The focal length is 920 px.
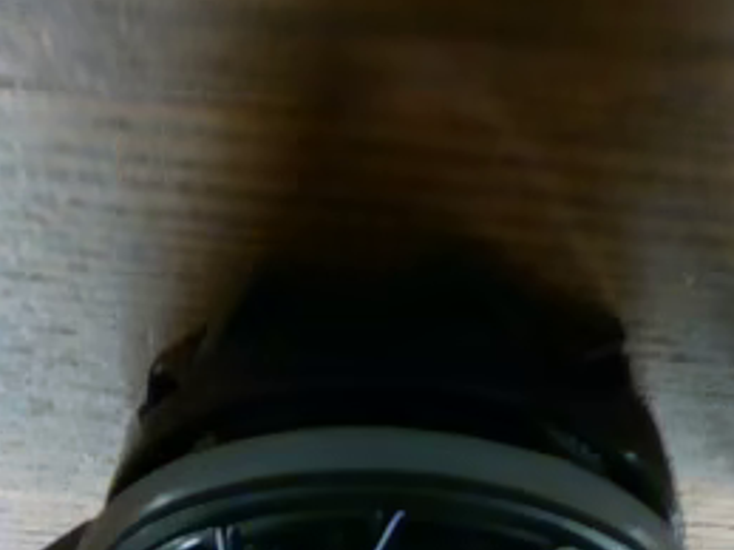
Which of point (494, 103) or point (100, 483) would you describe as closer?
point (494, 103)

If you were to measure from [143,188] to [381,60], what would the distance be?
2.3cm

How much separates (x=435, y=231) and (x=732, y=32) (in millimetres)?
29

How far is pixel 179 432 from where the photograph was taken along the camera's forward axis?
7.6cm

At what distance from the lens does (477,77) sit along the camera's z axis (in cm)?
6.7

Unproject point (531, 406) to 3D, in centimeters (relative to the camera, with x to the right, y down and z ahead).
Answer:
(1.3, 1.0, 7.3)

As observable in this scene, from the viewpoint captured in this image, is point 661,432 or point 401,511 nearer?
point 401,511

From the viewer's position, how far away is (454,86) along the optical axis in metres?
0.067

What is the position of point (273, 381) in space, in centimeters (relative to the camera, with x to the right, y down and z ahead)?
(-0.7, 0.8, 7.5)

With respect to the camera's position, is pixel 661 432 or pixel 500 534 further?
pixel 661 432

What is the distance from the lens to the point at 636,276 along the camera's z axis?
0.078 metres

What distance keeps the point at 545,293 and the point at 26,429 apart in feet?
0.188

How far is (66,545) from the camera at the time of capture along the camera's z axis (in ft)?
0.294

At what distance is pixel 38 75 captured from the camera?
2.81 inches

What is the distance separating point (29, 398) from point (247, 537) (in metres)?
0.036

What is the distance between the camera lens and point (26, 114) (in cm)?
7.4

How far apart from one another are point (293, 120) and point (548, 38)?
2.0 cm

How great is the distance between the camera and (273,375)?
0.247ft

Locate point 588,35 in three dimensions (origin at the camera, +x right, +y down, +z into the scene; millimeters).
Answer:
(16, -17, 63)

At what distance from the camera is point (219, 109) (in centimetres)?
7.1
